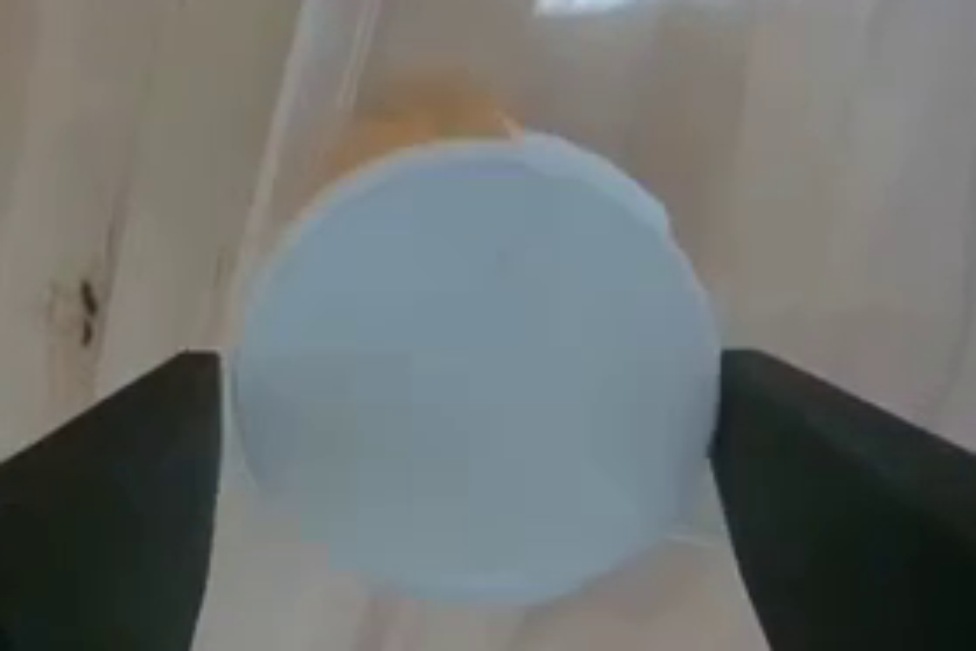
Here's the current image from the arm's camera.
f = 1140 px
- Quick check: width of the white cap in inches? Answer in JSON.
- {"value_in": 1.7}
